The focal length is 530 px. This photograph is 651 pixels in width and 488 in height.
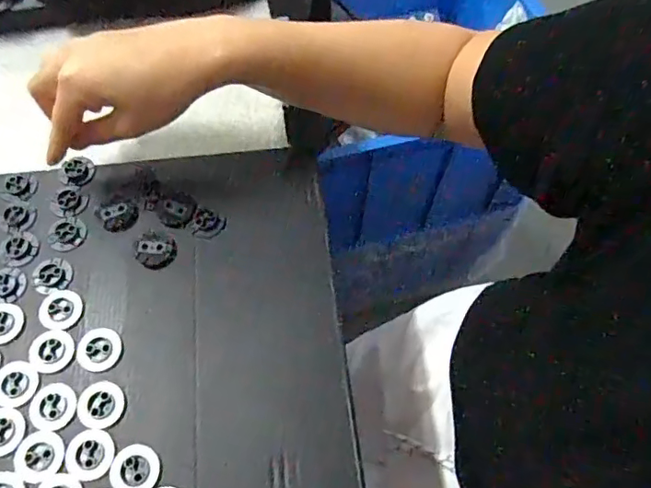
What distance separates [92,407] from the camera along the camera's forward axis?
0.317 m

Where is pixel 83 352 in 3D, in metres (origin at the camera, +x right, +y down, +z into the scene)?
(-0.159, 0.071, 0.333)

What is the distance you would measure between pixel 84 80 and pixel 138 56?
0.120ft

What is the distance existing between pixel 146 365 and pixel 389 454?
26.2cm

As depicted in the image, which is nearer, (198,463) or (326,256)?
(198,463)

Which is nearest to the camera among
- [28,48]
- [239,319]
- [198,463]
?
[198,463]

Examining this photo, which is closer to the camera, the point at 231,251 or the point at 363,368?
the point at 231,251

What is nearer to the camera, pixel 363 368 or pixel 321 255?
pixel 321 255

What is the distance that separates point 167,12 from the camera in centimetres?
50.0

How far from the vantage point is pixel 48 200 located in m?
0.385

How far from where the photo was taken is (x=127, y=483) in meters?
0.299

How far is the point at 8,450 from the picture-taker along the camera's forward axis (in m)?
0.303

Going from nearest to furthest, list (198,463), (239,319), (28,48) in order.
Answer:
(198,463), (239,319), (28,48)

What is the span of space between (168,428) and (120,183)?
186mm

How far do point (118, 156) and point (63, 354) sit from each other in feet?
0.548

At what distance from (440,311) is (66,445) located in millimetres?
374

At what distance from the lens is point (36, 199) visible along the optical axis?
0.387 metres

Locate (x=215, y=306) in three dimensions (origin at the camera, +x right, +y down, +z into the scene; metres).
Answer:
(-0.077, 0.043, 0.360)

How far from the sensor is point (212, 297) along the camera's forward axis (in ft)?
1.186

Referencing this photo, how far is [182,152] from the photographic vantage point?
1.418 feet

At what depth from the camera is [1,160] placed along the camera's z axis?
42.1 centimetres

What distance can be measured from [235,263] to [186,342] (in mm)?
65

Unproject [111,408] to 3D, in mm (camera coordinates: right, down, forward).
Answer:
(-134, 103, 319)
